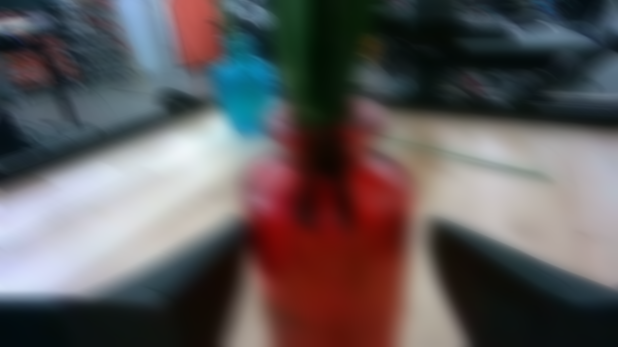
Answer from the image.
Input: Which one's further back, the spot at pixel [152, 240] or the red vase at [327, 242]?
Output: the spot at pixel [152, 240]
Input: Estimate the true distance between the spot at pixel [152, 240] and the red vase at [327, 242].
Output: 8.6 inches
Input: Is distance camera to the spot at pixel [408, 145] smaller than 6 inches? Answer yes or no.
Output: no
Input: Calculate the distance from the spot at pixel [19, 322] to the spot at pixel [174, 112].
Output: 21.6 inches
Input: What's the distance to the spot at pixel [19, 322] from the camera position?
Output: 1.4 inches
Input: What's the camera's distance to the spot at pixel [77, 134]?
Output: 110.1 inches
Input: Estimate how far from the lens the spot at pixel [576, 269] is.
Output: 8.0 inches
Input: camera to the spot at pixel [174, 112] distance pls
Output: 20.9 inches
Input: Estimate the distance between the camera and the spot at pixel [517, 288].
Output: 2.6 inches
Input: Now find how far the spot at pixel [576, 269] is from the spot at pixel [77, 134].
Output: 137.3 inches
